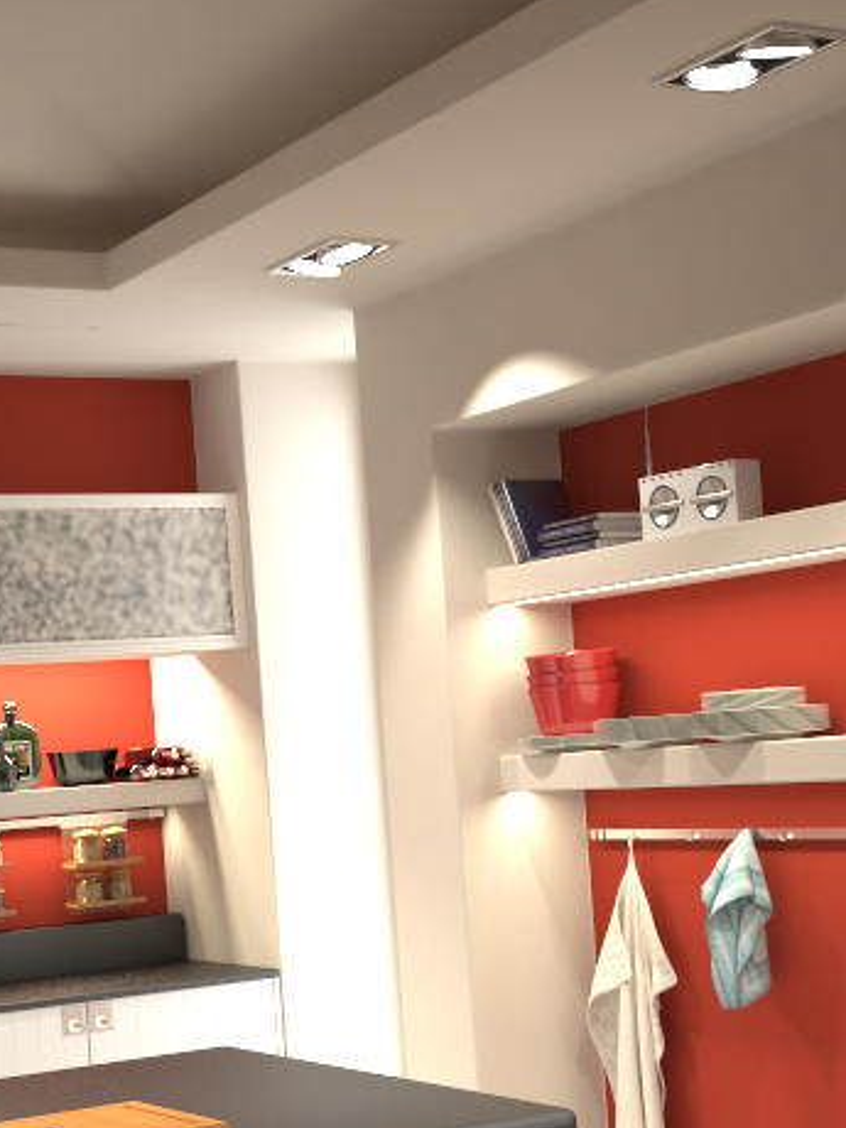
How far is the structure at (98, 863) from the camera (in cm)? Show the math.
Opposite edges: (103, 814), (103, 911)
Physical size ≈ 33.9 cm
Size in the image = 911 - 814 = 97 px
Focal length ≈ 2170 px
Distance = focal length · physical size / size in the image = 2170 · 33.9 / 97 = 758.4 cm
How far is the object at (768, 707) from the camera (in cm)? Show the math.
Opposite edges: (723, 711), (806, 702)
Physical size ≈ 20.6 cm
Size in the image = √((806 - 723)² + (711 - 702)²) = 83 px
Distance = focal length · physical size / size in the image = 2170 · 20.6 / 83 = 538.6 cm
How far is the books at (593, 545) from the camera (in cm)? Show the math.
Opposite edges: (539, 552), (641, 540)
Physical size ≈ 27.8 cm
Size in the image = √((641 - 539)² + (552 - 540)²) = 103 px
Distance = focal length · physical size / size in the image = 2170 · 27.8 / 103 = 585.7 cm
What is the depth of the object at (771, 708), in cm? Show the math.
Opposite edges: (705, 704), (823, 709)
Physical size ≈ 29.1 cm
Size in the image = √((823 - 705)² + (709 - 704)²) = 118 px
Distance = focal length · physical size / size in the image = 2170 · 29.1 / 118 = 535.1 cm
